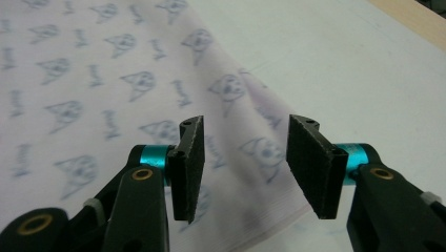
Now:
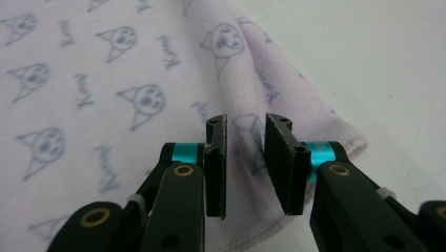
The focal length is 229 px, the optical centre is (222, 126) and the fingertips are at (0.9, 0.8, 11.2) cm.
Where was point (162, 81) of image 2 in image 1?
[176, 118]
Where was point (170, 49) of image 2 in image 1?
[183, 92]
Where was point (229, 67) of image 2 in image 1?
[235, 108]
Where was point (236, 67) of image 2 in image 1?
[239, 108]
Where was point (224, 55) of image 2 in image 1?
[230, 98]
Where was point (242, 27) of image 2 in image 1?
[242, 77]
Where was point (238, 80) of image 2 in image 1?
[242, 117]
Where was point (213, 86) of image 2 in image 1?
[220, 122]
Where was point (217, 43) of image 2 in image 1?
[224, 90]
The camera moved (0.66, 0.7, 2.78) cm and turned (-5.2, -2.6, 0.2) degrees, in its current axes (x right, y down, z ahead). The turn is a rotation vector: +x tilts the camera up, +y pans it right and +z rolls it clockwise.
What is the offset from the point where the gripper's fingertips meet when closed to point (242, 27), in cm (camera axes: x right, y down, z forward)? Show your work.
Same point in image 1: (242, 77)
Lens distortion: small
Corrected for the turn = (242, 77) rotated by (5.2, 2.6, -0.2) degrees = (253, 54)
Disparity in y = 54 - 27 = 27 px
Pixels from centre = 54 - 126 = -72 px
Depth = (focal length · move down - pixels from centre · move ahead) / disparity = (229 · 0.7 - (-72) · 2.78) / 27 = (160.3 - (-200.16)) / 27 = 360.46 / 27 = 13.4 cm
Right of the camera = (x - centre x) · depth / focal length = (242 - 222) · 13.4 / 229 = 1.2 cm
Down from the camera = (y - centre y) · depth / focal length = (27 - 126) · 13.4 / 229 = -5.8 cm
From the fingertips = (right, down, depth) - fingertips = (1.2, -5.8, 13.4) - (0.9, 0.8, 11.2) = (0.3, -6.6, 2.2) cm
Would closing now pinch that exact spot? no
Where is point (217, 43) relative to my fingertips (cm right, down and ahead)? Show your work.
Same point in image 1: (224, 90)
Lens distortion: small
Corrected for the turn = (224, 90) rotated by (5.2, 2.6, -0.2) degrees = (234, 68)
Disparity in y = 68 - 43 = 25 px
Pixels from centre = 68 - 126 = -58 px
Depth = (focal length · move down - pixels from centre · move ahead) / disparity = (229 · 0.7 - (-58) · 2.78) / 25 = (160.3 - (-161.24)) / 25 = 321.54 / 25 = 12.9 cm
Right of the camera = (x - centre x) · depth / focal length = (217 - 222) · 12.9 / 229 = -0.3 cm
Down from the camera = (y - centre y) · depth / focal length = (43 - 126) · 12.9 / 229 = -4.7 cm
From the fingertips = (right, down, depth) - fingertips = (-0.3, -4.7, 12.9) - (0.9, 0.8, 11.2) = (-1.2, -5.5, 1.7) cm
Would closing now pinch that exact spot? no
